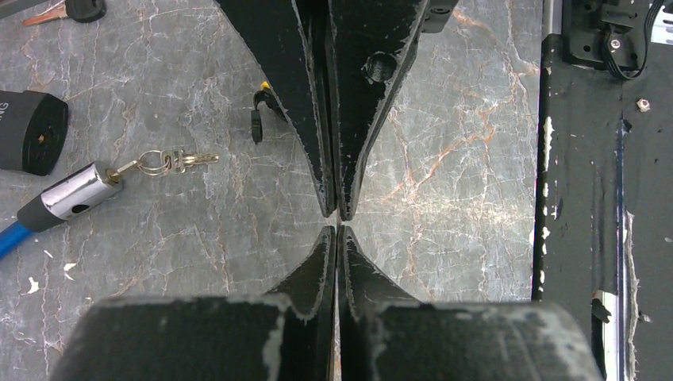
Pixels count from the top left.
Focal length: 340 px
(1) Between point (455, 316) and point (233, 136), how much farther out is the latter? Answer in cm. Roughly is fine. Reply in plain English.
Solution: About 23 cm further away.
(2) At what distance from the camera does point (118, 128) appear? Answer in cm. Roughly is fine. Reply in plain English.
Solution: About 26 cm from the camera.
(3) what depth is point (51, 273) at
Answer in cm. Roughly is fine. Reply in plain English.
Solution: It's 24 cm away.
